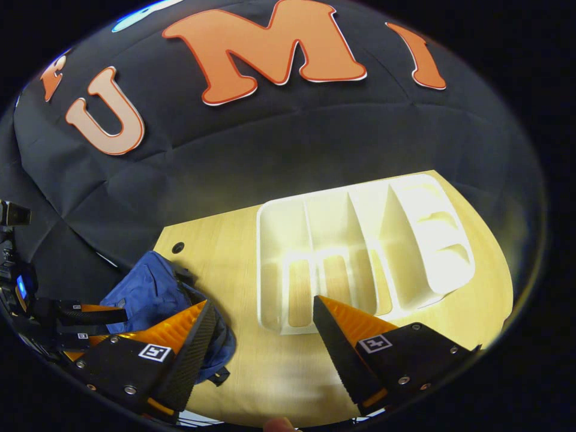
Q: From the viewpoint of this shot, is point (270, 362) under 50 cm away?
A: yes
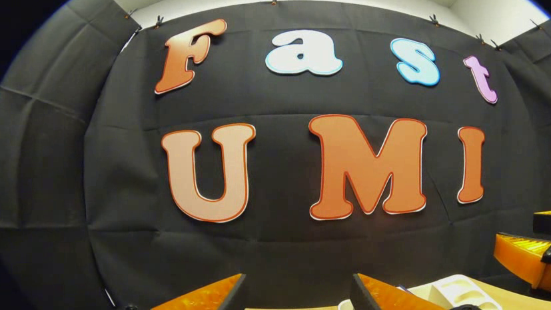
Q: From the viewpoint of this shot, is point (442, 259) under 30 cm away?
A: no
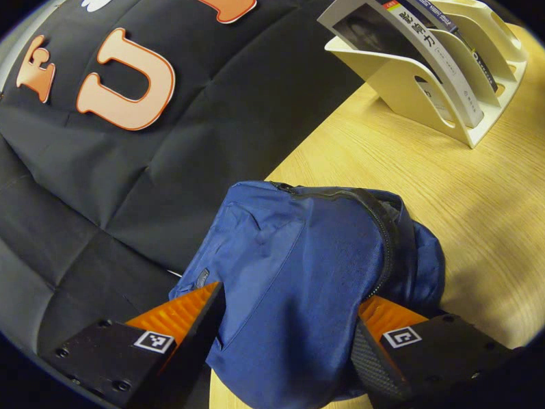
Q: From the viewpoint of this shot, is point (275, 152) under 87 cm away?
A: yes
